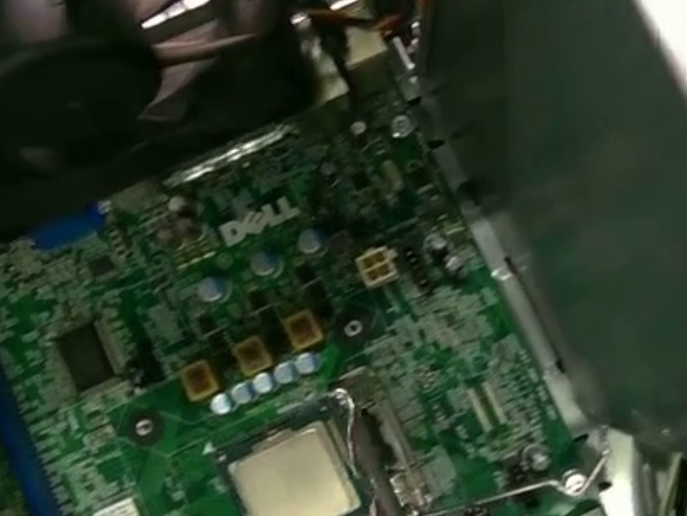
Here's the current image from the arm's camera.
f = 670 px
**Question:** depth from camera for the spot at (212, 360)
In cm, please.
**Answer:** About 22.1cm.

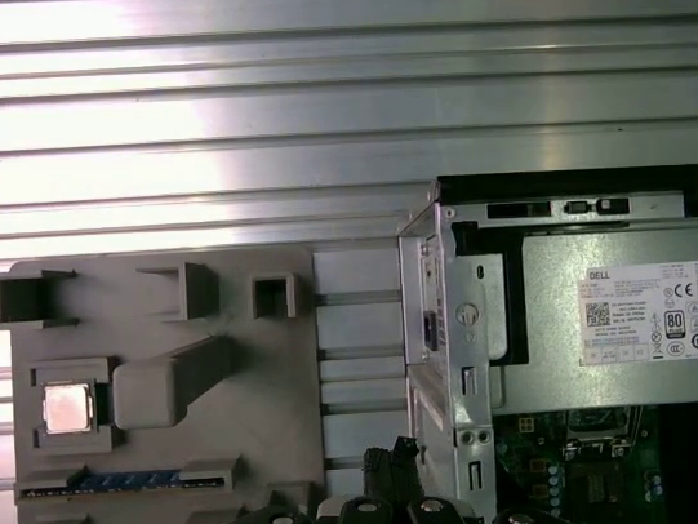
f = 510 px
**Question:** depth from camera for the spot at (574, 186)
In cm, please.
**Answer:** About 21.0cm.

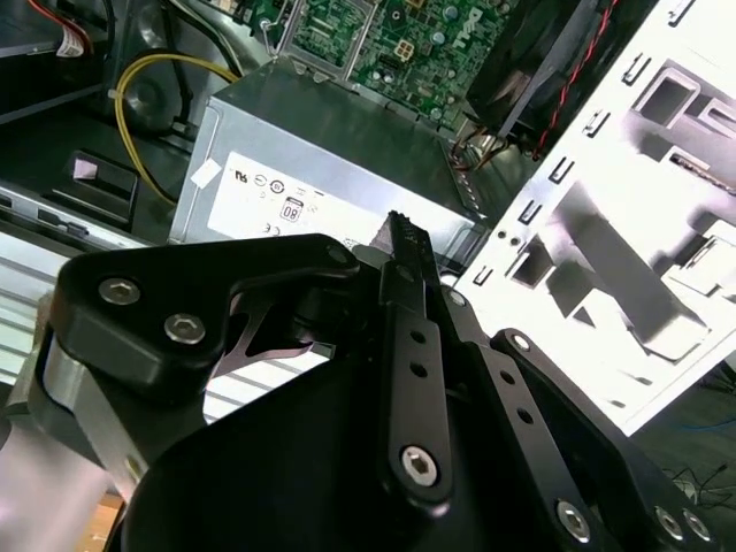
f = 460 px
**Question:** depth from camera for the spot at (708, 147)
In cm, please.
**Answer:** About 34.5cm.

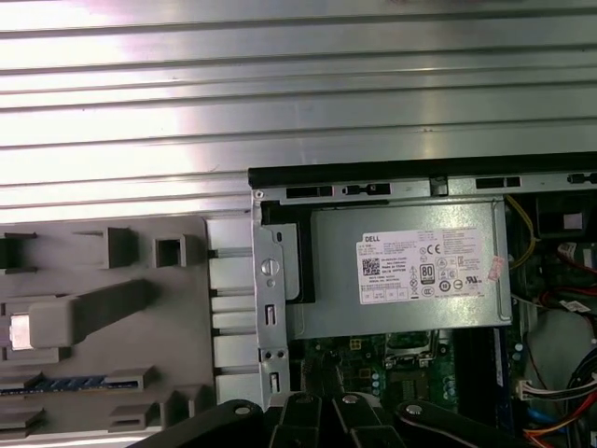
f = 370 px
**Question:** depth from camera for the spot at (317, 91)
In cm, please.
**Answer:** About 38.8cm.

